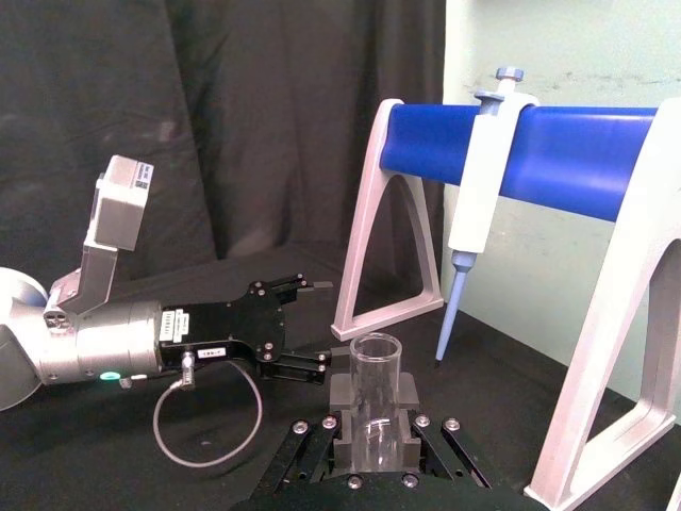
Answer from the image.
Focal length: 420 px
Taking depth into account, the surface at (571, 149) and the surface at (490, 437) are 26.1 centimetres apart.
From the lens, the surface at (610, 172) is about 26.4 centimetres away.
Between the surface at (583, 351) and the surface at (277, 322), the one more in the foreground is the surface at (583, 351).
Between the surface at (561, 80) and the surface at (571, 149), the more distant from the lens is the surface at (561, 80).
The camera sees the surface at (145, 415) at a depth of 41.5 centimetres.
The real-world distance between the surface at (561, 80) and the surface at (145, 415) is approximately 76.1 centimetres.
